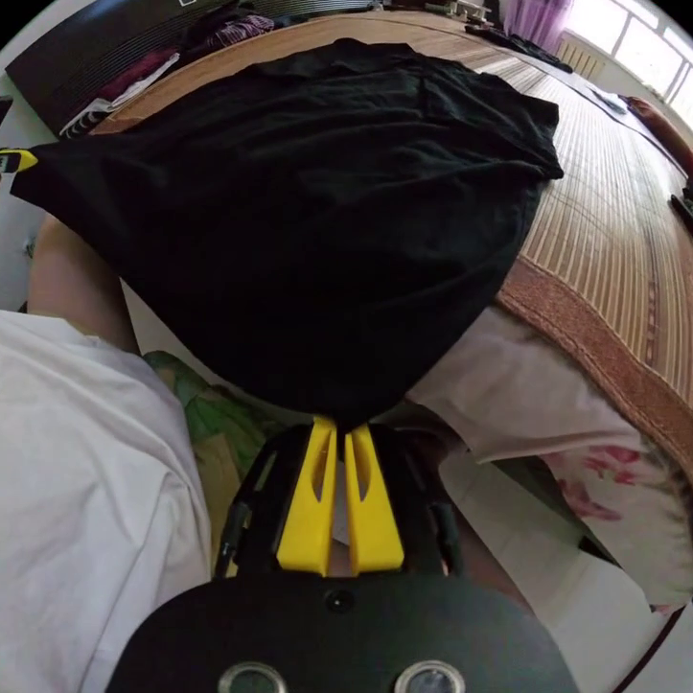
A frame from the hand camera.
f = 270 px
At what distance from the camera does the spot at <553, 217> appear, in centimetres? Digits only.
22.8
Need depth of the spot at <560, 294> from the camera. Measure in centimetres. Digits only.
19.0
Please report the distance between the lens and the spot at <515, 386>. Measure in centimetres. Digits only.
20.2
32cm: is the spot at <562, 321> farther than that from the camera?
no
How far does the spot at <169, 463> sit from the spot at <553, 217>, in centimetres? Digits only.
47.6
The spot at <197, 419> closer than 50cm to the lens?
yes
